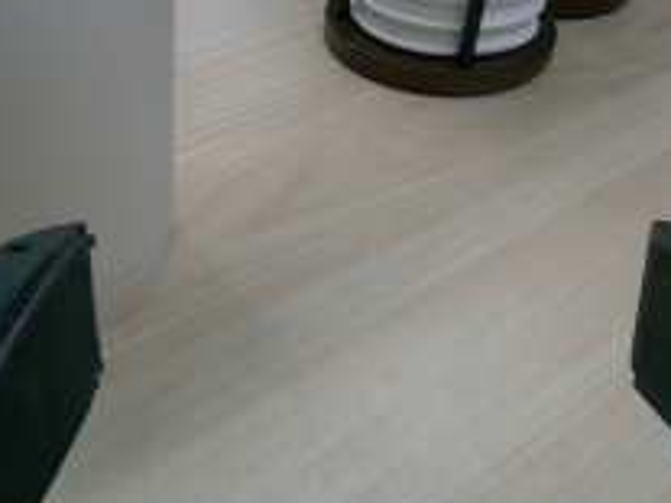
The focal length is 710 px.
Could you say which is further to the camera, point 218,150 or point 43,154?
point 218,150

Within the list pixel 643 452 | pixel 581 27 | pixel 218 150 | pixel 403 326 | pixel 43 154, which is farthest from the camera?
pixel 581 27

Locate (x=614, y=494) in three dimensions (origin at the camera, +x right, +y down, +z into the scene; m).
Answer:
(0.065, 0.056, 0.169)

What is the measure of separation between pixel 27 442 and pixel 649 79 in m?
0.31

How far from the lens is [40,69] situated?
0.459ft

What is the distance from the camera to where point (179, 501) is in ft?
0.53

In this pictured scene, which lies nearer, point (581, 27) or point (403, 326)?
point (403, 326)

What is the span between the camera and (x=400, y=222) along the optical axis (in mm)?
234

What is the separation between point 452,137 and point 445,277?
76 mm

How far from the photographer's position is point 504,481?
0.555 ft

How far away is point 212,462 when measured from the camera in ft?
0.55

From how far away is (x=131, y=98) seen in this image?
0.531ft

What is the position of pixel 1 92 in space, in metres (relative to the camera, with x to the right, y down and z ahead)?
(-0.069, -0.033, 0.141)

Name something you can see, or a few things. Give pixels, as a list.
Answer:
- dark two-ring wire holder (435, 63)

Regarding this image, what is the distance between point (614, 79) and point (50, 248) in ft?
0.94

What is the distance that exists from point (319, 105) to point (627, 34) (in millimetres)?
171

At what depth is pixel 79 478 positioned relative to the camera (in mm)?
162

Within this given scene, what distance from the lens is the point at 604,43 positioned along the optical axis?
1.107ft
